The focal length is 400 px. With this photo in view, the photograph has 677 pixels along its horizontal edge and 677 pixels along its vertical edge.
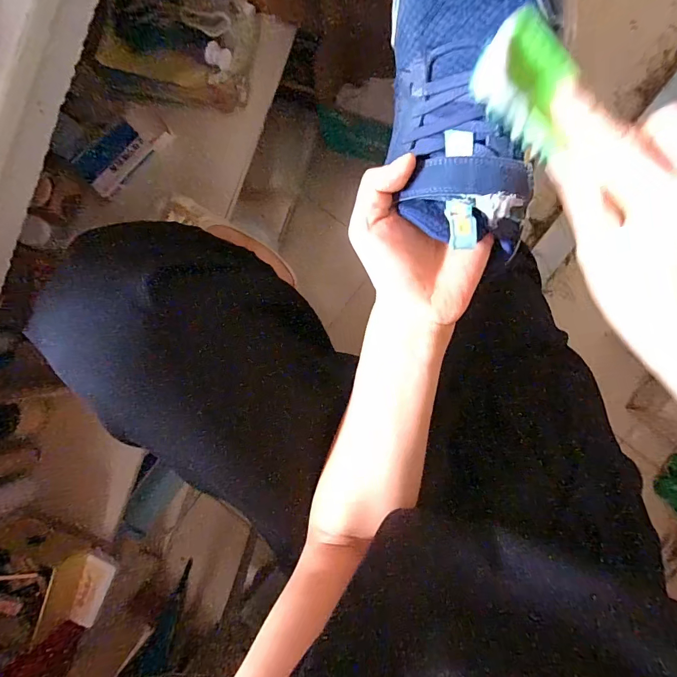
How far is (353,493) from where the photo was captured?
30.2 centimetres

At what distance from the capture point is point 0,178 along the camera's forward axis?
0.257 m

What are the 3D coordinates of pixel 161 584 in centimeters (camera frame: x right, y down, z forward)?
(-46.0, 63.7, 102.5)

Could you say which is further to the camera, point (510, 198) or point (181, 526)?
point (181, 526)

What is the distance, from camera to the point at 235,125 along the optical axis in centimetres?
64.7

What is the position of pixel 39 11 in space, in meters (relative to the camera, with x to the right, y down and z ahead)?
(-0.181, -0.197, 0.239)

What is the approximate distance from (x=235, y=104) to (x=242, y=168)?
0.099 m

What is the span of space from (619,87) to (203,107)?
118.5 centimetres

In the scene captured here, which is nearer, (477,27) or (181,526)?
(477,27)

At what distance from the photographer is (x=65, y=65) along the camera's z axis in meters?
0.276

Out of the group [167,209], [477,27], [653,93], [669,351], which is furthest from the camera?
[653,93]

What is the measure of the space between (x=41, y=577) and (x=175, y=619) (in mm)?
605

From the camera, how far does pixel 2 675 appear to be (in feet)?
1.675

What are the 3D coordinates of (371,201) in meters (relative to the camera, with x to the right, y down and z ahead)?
(0.020, -0.085, 0.244)

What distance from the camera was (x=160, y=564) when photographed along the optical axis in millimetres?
1021

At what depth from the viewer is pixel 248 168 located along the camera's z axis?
65.7 cm

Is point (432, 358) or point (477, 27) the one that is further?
point (432, 358)

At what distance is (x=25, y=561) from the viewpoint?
0.582 metres

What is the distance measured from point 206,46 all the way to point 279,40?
0.121m

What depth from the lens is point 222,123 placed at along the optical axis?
0.646 m

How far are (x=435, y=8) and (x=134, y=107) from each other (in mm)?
591

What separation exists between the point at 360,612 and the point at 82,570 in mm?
587

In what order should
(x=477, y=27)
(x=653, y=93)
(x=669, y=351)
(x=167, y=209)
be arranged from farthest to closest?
(x=653, y=93) → (x=167, y=209) → (x=669, y=351) → (x=477, y=27)
